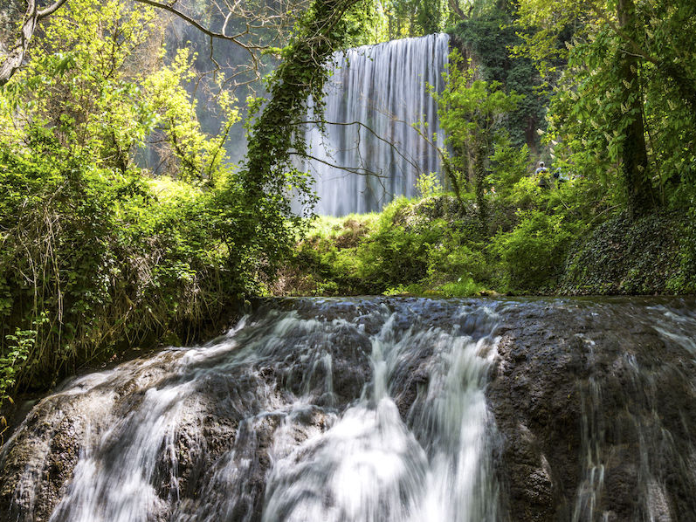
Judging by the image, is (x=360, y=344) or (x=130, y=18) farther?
(x=130, y=18)

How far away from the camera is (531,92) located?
61.3 feet

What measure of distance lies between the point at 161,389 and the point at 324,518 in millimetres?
1910

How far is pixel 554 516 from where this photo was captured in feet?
8.20

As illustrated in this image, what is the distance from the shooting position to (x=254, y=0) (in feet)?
22.2

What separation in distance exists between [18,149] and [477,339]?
5.39 meters

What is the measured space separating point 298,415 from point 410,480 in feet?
3.56

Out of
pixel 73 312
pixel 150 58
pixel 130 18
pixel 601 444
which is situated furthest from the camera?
pixel 150 58

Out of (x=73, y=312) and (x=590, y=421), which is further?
(x=73, y=312)

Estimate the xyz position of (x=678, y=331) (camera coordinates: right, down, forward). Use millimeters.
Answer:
(2951, 628, 3510)

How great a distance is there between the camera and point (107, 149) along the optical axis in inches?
330

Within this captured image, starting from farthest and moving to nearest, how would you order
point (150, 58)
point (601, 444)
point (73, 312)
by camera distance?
1. point (150, 58)
2. point (73, 312)
3. point (601, 444)

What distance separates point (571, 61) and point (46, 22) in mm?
18923

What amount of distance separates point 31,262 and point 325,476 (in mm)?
3226

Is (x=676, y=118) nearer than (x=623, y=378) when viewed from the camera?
No

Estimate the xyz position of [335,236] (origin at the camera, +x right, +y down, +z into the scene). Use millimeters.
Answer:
(-400, -839, 14295)

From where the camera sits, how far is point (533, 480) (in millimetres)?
2634

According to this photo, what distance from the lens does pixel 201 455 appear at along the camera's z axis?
10.6ft

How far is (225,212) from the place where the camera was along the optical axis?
5640 millimetres

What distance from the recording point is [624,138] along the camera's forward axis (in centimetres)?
609

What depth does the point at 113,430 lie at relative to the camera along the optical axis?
3.39 metres

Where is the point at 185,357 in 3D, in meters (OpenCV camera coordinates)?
(-1.70, 1.02, 4.40)

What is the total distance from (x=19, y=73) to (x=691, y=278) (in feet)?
36.0
